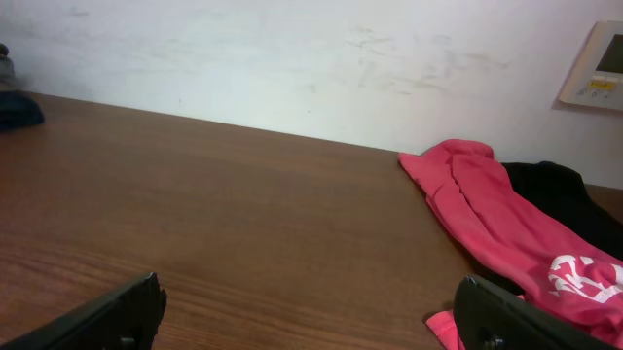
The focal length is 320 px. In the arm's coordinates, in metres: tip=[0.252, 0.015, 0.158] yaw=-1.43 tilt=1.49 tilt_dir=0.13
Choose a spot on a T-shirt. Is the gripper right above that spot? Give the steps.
T-shirt: pixel (487, 214)
Where the gripper would land: below the image
Gap right in the image ≈ 0.266 m
Gap up in the image ≈ 0.289 m
Image right, in the arm's axes = (cos(yaw), sin(yaw)) = (cos(-1.43), sin(-1.43)) = (0.140, -0.990)
Image up, in the arm's axes = (-sin(yaw), cos(yaw)) = (0.990, 0.140)
Move = gap right · image right + gap up · image up = 0.266 · (0.140, -0.990) + 0.289 · (0.990, 0.140) = (0.323, -0.223) m
New position = tip + move = (0.252, 0.015) + (0.323, -0.223) = (0.575, -0.208) m
Length of the move = √(0.323² + (-0.223)²) = 0.393 m
Lined up (within 0.02 m)? 0.393 ≥ 0.02, so no
